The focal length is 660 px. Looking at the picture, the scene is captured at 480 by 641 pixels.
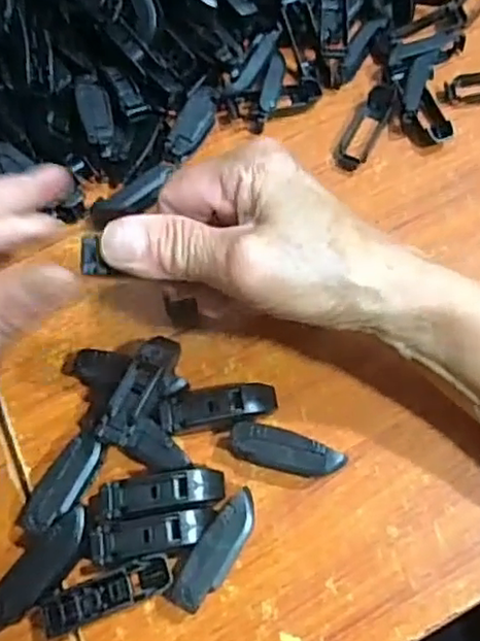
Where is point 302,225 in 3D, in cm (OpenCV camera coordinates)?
(2.4, -3.6, 24.9)

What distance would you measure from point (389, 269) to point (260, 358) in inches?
4.35

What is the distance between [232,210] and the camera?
0.269 metres

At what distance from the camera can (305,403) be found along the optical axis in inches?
13.01

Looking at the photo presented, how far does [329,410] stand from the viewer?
328 millimetres

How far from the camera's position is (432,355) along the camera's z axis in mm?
268

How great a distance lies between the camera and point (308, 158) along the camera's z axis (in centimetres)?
38.3

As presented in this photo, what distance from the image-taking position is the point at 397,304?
25.3 centimetres

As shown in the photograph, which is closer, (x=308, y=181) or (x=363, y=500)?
(x=308, y=181)

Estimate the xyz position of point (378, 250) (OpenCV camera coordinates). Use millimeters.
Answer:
(54, -27, 252)

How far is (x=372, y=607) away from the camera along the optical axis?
0.296m

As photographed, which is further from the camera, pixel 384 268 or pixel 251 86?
pixel 251 86

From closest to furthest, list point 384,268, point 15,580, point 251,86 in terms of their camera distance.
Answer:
1. point 384,268
2. point 15,580
3. point 251,86

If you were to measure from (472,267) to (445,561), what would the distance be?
0.493 feet

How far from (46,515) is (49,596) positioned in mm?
33

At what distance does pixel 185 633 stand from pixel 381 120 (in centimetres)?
29.1

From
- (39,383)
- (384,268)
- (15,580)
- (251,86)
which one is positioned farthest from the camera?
(251,86)

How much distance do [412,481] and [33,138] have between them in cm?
27.1

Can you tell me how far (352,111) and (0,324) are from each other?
243mm

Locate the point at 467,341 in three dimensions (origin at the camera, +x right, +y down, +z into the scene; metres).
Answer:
(0.092, 0.008, 0.259)

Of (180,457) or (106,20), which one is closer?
(180,457)

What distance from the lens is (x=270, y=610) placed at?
0.300 meters

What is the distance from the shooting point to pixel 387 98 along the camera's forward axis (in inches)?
15.02
